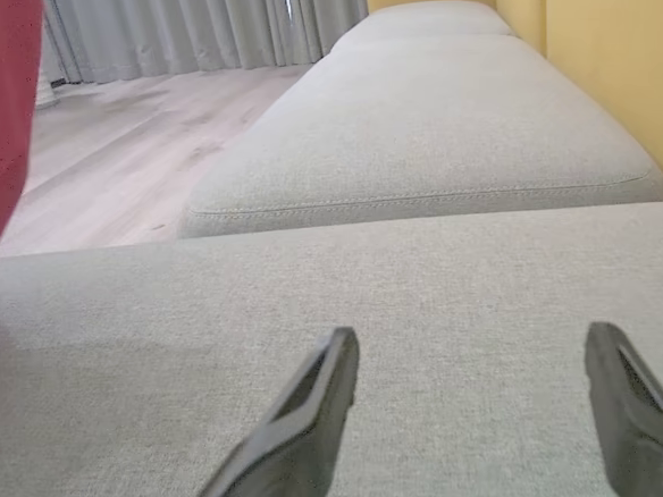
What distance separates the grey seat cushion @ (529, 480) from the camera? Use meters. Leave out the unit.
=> 0.187
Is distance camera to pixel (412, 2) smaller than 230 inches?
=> yes
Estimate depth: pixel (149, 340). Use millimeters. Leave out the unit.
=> 311
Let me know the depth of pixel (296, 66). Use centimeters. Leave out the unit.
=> 365.0
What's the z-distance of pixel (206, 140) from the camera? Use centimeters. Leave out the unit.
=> 228.4
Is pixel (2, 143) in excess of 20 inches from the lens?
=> no
